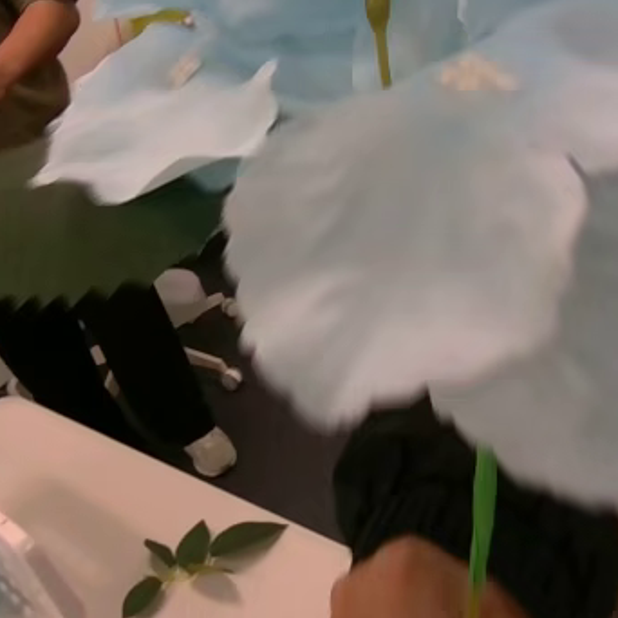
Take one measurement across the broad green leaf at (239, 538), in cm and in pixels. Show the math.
True span ≈ 7.0 cm
Opposite edges: (213, 545), (284, 527)
Span in pixels = √((284 − 213)² + (545 − 527)²) = 73 px
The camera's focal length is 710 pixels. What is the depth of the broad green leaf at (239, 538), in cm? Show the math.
Distance = focal length × true span / span in pixels = 710 × 7.0 / 73 = 68.1 cm
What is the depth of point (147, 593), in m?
0.645
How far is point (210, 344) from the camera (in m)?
2.389
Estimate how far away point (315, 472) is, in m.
1.817
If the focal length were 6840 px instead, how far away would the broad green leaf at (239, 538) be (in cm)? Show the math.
Distance = focal length × true span / span in pixels = 6840 × 7.0 / 73 = 655.9 cm
